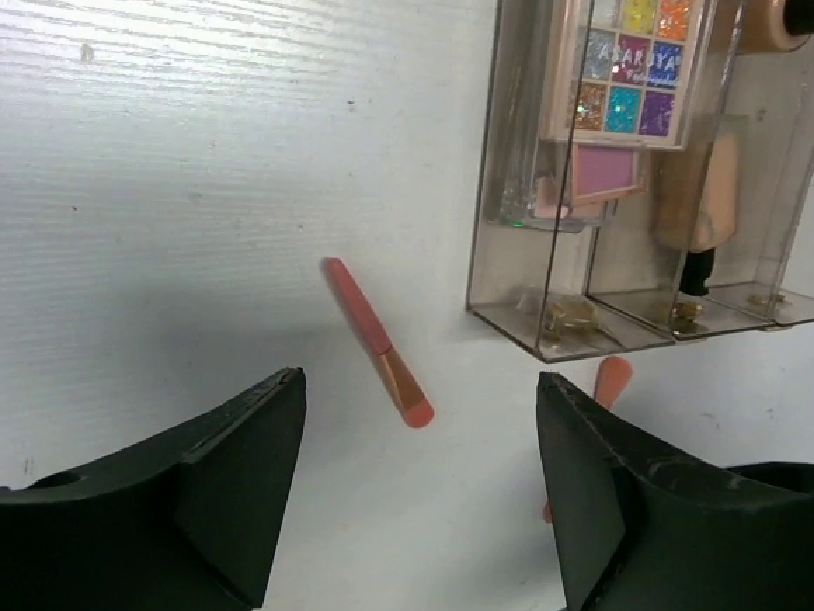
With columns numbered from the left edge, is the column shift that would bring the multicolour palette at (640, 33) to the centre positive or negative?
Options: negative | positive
negative

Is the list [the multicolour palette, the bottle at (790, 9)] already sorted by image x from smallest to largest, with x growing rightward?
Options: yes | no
yes

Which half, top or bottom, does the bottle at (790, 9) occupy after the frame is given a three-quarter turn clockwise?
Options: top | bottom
top

